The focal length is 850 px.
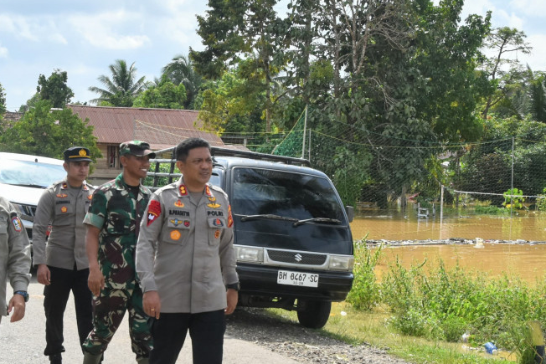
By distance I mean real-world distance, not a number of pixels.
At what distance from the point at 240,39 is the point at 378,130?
7909mm

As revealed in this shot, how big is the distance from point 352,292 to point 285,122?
1057 inches

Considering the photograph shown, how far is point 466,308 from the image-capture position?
1170cm

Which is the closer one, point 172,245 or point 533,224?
point 172,245

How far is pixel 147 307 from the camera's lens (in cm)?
517

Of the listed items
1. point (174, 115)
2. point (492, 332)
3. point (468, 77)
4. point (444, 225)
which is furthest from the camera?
point (174, 115)

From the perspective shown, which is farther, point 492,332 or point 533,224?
point 533,224

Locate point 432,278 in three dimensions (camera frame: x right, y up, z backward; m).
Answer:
(2.45, -1.48, -13.14)

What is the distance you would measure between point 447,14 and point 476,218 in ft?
31.1

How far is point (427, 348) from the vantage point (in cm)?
945

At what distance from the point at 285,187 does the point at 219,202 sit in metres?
4.96

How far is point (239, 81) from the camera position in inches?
1772

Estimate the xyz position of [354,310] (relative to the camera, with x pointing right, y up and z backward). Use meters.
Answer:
(1.20, -1.90, -12.56)

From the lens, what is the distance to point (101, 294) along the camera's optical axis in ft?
20.8

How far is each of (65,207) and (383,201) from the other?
32016 mm

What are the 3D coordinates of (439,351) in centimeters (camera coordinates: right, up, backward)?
(180, -183, -921)

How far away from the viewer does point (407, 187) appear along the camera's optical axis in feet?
123

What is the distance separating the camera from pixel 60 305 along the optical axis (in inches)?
279

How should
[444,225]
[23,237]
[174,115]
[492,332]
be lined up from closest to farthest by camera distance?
1. [23,237]
2. [492,332]
3. [444,225]
4. [174,115]

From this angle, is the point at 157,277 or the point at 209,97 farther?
the point at 209,97

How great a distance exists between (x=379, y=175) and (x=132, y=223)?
31.3m

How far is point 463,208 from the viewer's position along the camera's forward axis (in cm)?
4421

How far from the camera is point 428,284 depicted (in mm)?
12642
